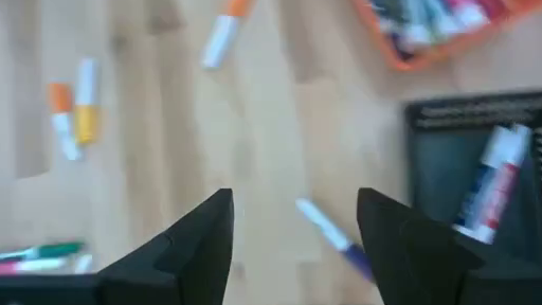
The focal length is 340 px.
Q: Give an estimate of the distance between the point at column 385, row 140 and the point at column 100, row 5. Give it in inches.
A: 12.4
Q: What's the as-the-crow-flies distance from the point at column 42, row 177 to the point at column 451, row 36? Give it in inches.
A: 15.5
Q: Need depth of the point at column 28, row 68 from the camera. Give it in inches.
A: 14.2
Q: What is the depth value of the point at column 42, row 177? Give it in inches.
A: 13.6
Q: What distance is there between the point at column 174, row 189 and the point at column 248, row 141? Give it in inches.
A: 3.2
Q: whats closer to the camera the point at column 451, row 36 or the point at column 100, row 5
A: point at column 451, row 36
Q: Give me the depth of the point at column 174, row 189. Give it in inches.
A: 12.3
